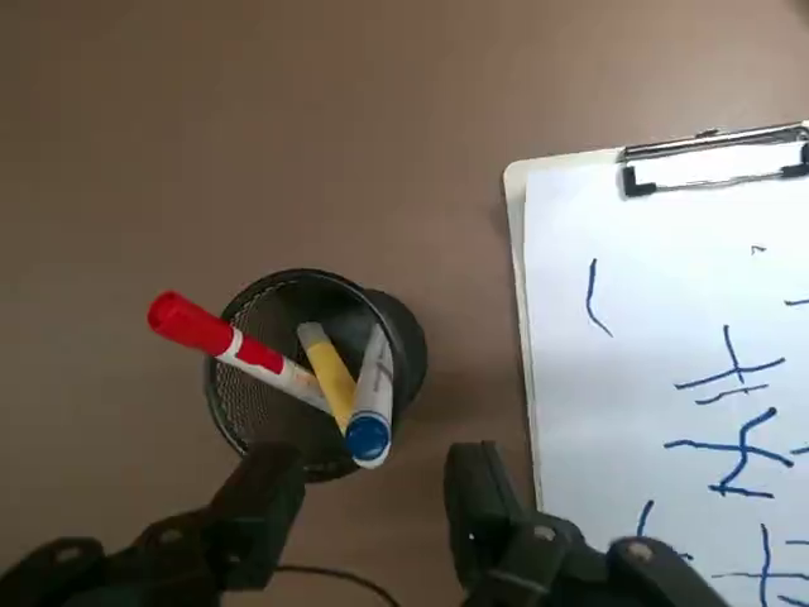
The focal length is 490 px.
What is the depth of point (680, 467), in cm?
26.6
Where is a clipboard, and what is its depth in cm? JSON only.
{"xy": [790, 135], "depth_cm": 25.7}
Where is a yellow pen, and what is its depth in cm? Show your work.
Position in the image: (338, 385)
Edges: (318, 380), (346, 367)
Apparent size = √((346 − 318)² + (380 − 367)²) = 31 px
True size ≈ 1.5 cm
Depth = focal length × true size ÷ apparent size = 490 × 1.5 ÷ 31 = 23.7 cm
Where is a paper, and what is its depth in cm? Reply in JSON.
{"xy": [670, 297], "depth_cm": 26.7}
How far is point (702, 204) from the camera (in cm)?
26.4
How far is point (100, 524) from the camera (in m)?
0.33
